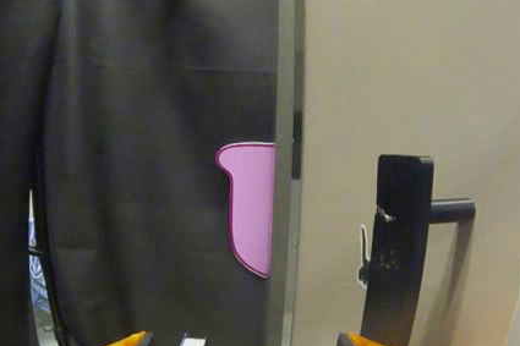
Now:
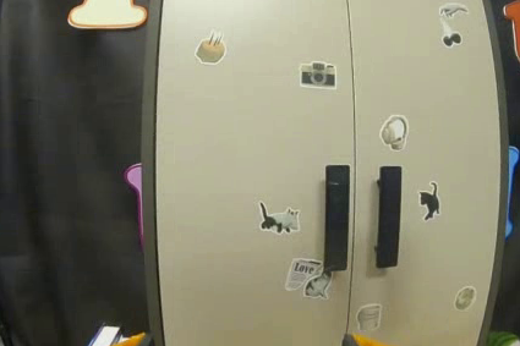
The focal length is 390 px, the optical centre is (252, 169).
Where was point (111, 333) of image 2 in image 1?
[196, 345]
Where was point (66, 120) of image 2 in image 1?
[146, 90]
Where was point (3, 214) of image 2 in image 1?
[65, 200]
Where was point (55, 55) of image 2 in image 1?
[132, 17]
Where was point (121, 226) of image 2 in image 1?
[208, 216]
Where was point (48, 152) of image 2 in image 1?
[123, 127]
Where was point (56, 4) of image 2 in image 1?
out of view
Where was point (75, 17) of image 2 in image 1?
out of view
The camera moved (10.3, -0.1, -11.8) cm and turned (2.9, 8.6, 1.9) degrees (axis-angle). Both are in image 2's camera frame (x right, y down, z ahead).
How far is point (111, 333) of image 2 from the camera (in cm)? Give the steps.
Same point in image 1: (196, 345)
Lens distortion: too large to triangulate
Depth by eye: about 62.9 cm
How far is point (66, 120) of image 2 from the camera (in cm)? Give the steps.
Same point in image 1: (146, 90)
Lens distortion: too large to triangulate
Depth by eye: about 77.5 cm
